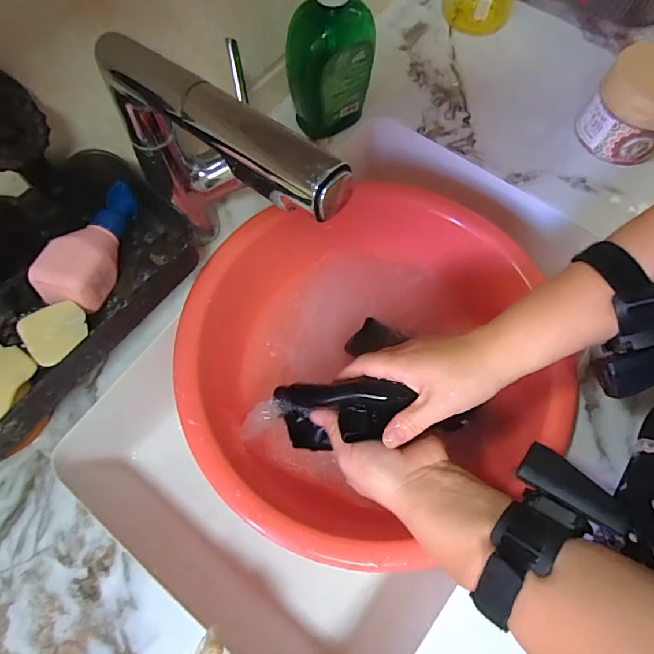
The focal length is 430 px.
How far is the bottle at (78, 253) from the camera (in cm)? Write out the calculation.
Opposite edges: (38, 294), (135, 197)
True span ≈ 10.7 cm
Span in the image = √((135 - 38)² + (294 - 197)²) = 137 px
Distance = focal length × true span / span in the image = 430 × 10.7 / 137 = 33.6 cm
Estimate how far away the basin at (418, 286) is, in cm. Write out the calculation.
Opposite edges: (172, 384), (579, 384)
True span ≈ 41.8 cm
Span in the image = 579 - 172 = 407 px
Distance = focal length × true span / span in the image = 430 × 41.8 / 407 = 44.2 cm
